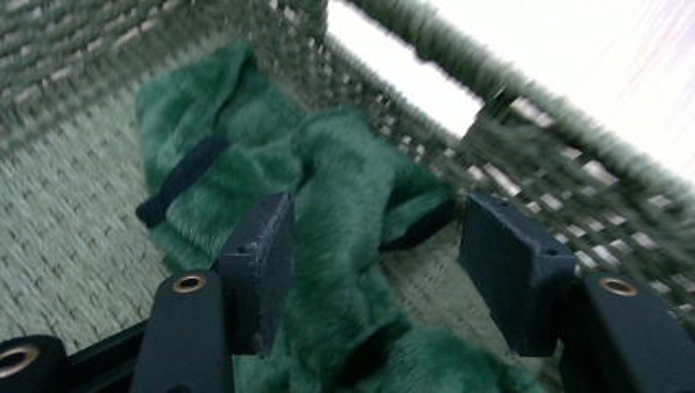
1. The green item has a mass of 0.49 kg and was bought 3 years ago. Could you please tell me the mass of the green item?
The green item has a mass of 0.49 kg.
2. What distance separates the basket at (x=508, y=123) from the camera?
12.0 cm.
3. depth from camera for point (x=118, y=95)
23.6 cm.
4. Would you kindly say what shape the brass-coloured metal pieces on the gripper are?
Round, like rings
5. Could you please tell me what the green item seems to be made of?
It seems to be made of soft, plush fabric.
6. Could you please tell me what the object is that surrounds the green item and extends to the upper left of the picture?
It is a woven basket.
